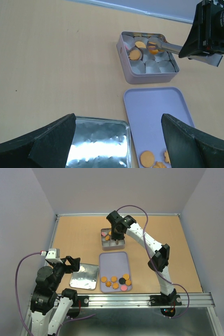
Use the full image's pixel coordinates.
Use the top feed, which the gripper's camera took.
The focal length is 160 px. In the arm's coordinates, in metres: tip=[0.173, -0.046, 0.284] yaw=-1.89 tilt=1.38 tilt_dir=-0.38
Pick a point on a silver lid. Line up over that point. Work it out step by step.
Silver lid: pixel (95, 157)
Going straight down, the gripper lands at: (90, 156)
Error right in the picture ~ 0.010 m
Error up in the picture ~ -0.002 m
Picture right, in the arm's axes = (cos(yaw), sin(yaw)) = (cos(-1.89), sin(-1.89)) = (-0.314, -0.949)
Picture up, in the arm's axes = (-sin(yaw), cos(yaw)) = (0.949, -0.314)
Move = error right * picture right + error up * picture up = 0.010 * (-0.314, -0.949) + (-0.002) * (0.949, -0.314) = (-0.005, -0.009) m
Goal = tip + move = (0.173, -0.046) + (-0.005, -0.009) = (0.168, -0.055) m
Length of the move = sqrt((-0.005)**2 + (-0.009)**2) = 0.010 m
Already lined up (within 0.02 m)? 0.010 < 0.02, so yes
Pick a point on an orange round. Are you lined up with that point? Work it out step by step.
Orange round: pixel (135, 54)
Going straight down, the gripper lands at: (90, 156)
Error right in the picture ~ 0.118 m
Error up in the picture ~ 0.333 m
Picture right, in the arm's axes = (cos(yaw), sin(yaw)) = (cos(-1.89), sin(-1.89)) = (-0.314, -0.949)
Picture up, in the arm's axes = (-sin(yaw), cos(yaw)) = (0.949, -0.314)
Move = error right * picture right + error up * picture up = 0.118 * (-0.314, -0.949) + 0.333 * (0.949, -0.314) = (0.279, -0.217) m
Goal = tip + move = (0.173, -0.046) + (0.279, -0.217) = (0.452, -0.263) m
Length of the move = sqrt(0.279**2 + (-0.217)**2) = 0.353 m
Lined up (within 0.02 m)? 0.353 >= 0.02, so no
